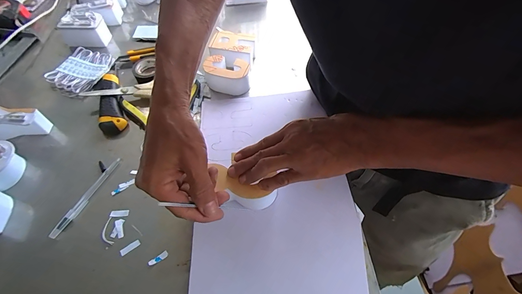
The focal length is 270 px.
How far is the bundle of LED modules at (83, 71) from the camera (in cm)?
53.1
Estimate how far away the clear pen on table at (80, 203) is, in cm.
39.2
